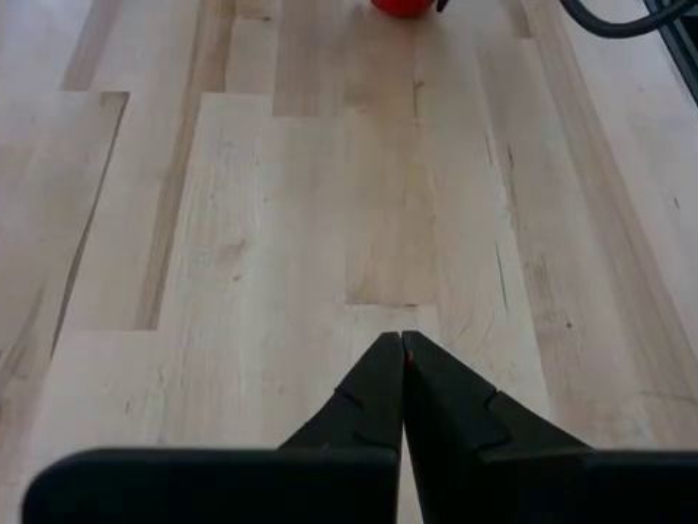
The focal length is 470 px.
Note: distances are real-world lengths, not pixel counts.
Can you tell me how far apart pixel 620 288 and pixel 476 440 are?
0.21m

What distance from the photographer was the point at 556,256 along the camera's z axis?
24.2cm

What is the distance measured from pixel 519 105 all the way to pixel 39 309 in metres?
0.29

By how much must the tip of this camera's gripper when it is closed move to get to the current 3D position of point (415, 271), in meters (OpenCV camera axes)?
(0.021, -0.015, 0.126)

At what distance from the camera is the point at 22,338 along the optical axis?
0.699 ft

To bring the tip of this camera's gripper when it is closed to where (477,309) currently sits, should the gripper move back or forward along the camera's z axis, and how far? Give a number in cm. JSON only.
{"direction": "forward", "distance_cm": 11.7}

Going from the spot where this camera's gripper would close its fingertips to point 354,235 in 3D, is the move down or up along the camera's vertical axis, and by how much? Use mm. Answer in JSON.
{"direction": "up", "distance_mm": 34}

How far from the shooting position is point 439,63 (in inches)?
12.32

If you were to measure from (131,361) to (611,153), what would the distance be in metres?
0.28

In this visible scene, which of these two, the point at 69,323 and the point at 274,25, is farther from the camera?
the point at 274,25

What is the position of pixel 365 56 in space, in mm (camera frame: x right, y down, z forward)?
(11, -137, 314)

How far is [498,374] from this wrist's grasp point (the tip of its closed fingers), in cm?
12.0

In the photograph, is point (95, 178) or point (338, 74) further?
point (338, 74)

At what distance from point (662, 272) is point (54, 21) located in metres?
0.41

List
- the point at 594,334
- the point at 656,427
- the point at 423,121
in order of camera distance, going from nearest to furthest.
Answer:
the point at 656,427 → the point at 594,334 → the point at 423,121

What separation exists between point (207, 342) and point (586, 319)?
0.592 ft

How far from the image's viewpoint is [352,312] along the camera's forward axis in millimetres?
224

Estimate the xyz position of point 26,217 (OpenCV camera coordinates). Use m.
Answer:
(-0.166, -0.023, 0.244)

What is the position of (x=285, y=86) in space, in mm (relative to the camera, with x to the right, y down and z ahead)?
(-40, -110, 297)

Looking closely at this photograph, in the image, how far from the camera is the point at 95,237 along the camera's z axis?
240 millimetres

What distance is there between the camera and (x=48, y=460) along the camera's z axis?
0.620ft

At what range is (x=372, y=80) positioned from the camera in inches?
11.89

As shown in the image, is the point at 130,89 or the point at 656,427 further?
the point at 130,89

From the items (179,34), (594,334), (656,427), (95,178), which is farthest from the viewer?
(179,34)

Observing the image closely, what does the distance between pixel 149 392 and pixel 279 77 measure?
203mm

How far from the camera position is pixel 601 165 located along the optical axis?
273 millimetres

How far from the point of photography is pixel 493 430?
0.203 ft
